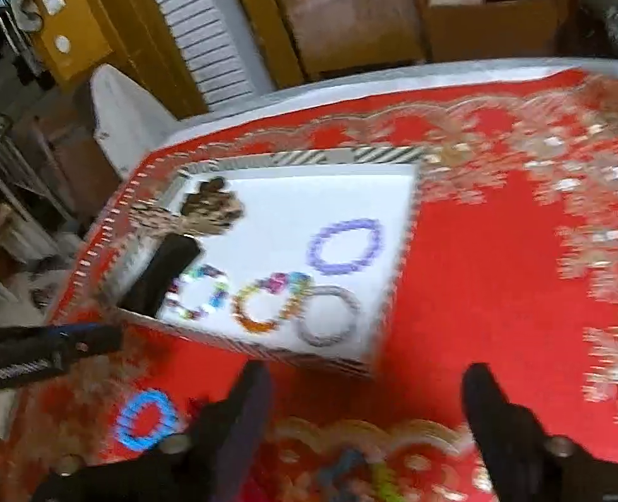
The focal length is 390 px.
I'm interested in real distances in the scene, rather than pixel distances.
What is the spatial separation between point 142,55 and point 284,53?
47.1cm

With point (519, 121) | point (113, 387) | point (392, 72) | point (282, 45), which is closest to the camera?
point (113, 387)

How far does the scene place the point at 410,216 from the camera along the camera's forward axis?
34.9 cm

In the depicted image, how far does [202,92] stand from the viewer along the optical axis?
1228 mm

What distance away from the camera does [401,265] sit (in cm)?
31.8

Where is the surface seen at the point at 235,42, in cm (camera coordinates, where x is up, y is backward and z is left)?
(65.9, -109.1, 25.2)

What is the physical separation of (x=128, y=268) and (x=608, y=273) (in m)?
0.498

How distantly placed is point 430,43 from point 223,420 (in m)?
0.940

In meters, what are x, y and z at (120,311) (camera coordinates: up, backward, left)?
(-0.059, -0.364, 0.197)

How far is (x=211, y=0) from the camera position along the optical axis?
95.7cm

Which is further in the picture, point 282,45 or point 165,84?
point 165,84

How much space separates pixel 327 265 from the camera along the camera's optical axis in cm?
34.3

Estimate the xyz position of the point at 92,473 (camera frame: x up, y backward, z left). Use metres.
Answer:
(-0.049, -0.067, 0.051)

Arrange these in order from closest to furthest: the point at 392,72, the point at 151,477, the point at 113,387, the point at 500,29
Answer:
the point at 151,477
the point at 113,387
the point at 392,72
the point at 500,29

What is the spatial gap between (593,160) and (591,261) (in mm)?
143

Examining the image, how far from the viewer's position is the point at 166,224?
0.447 meters

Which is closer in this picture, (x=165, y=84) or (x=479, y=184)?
(x=479, y=184)

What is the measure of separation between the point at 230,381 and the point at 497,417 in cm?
25.8

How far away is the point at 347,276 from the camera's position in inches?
12.88

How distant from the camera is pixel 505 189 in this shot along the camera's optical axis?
1.099 feet

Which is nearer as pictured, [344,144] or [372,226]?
[372,226]

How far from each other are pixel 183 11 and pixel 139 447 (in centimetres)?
117.8

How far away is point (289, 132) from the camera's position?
1.776 ft
